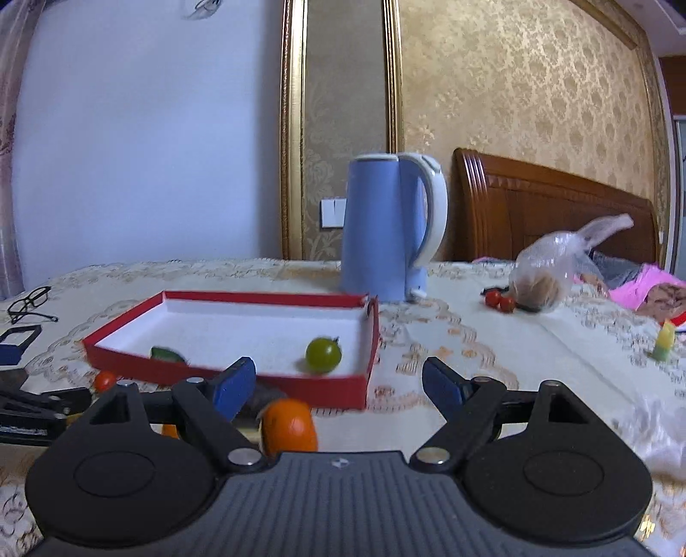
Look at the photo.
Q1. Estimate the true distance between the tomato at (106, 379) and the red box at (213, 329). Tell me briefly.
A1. The red box at (213, 329) lies at a distance from the tomato at (106, 379) of about 169mm.

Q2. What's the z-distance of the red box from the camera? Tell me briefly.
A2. Looking through the camera, the red box is about 392mm away.

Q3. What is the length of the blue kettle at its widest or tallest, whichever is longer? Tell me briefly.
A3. The longest measurement of the blue kettle is around 231mm.

